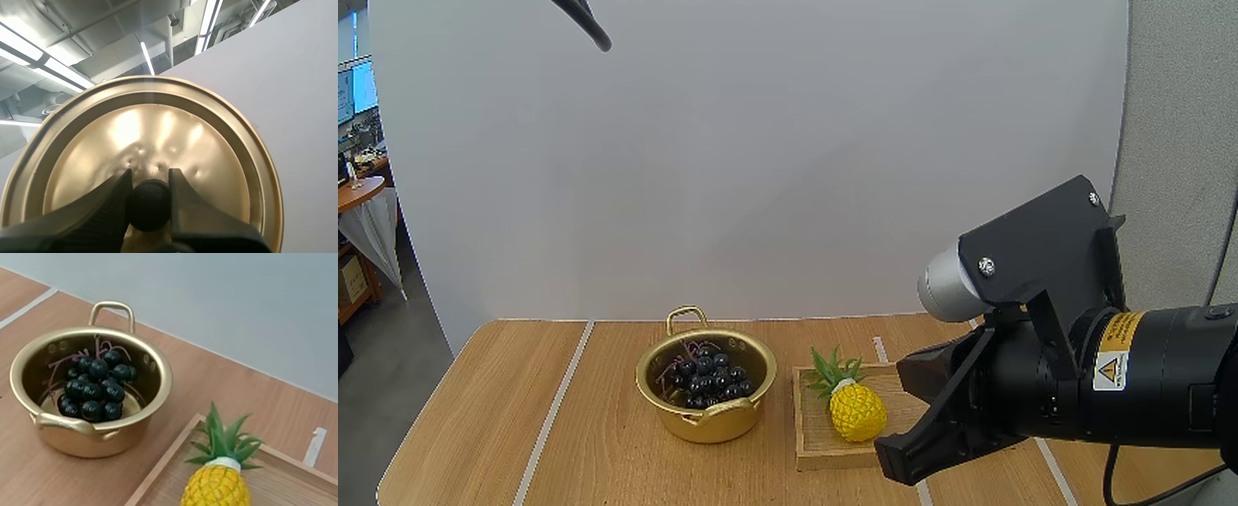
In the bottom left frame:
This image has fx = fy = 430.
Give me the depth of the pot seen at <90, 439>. The estimated depth of the pot seen at <90, 439> from the camera is 39.4cm.
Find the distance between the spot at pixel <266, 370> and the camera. In this image, the depth of the spot at pixel <266, 370> is roughly 58.4cm.
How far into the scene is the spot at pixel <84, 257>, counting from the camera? The camera sees the spot at pixel <84, 257> at a depth of 62.9cm.
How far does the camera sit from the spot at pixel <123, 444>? From the lens, the spot at pixel <123, 444> is about 43.0cm away.
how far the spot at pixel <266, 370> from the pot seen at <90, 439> A string stretched from the spot at pixel <266, 370> to the pot seen at <90, 439> would measure 28.7cm.
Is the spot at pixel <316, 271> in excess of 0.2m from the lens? Yes
